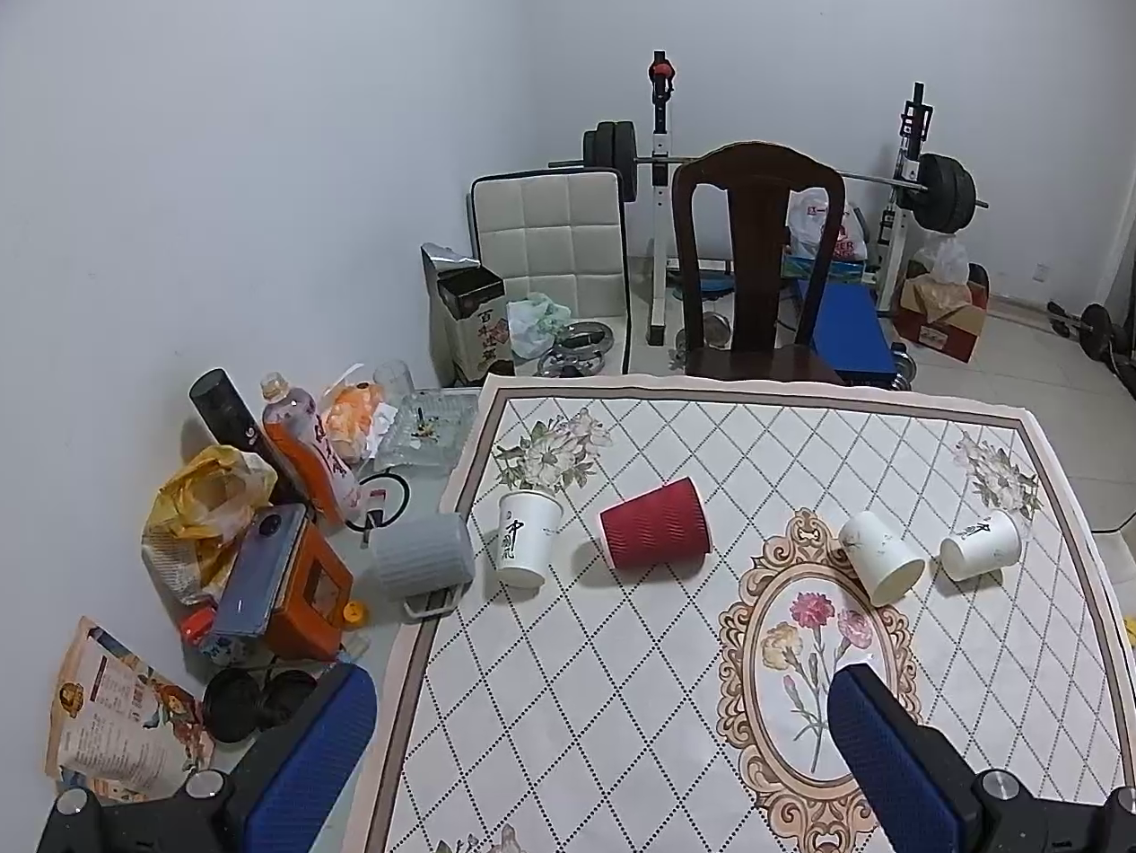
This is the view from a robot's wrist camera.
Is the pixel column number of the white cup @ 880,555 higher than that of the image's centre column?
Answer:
yes
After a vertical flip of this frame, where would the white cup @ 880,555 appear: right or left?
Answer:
right
